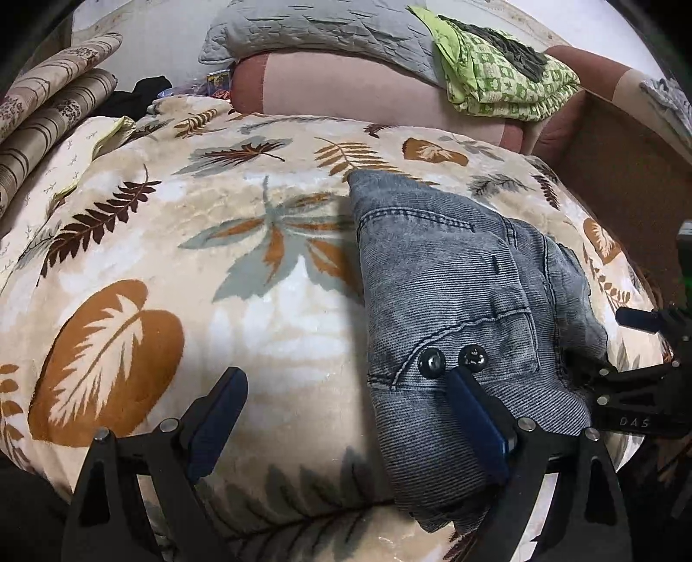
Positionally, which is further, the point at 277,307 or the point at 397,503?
the point at 277,307

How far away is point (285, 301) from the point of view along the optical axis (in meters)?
0.161

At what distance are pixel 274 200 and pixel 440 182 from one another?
21.7cm

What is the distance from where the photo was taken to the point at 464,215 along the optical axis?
173 mm

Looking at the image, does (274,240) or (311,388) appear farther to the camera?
(274,240)

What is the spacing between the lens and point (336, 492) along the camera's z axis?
0.323ft

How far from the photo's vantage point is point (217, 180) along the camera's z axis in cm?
24.3

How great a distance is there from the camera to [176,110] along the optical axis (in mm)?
410

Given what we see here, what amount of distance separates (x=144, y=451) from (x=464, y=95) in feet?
2.378

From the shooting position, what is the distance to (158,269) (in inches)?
6.31

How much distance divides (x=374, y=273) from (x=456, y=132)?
625mm

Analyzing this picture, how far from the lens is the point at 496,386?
10.0 cm

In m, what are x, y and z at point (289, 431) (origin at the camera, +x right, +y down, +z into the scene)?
(-0.027, 0.064, 0.113)

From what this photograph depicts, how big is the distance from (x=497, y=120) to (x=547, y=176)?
197 mm

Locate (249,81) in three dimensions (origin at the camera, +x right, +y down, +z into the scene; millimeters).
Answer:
(-227, -513, 448)

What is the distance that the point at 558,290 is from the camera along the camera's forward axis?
13.9 centimetres

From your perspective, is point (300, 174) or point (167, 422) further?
point (300, 174)
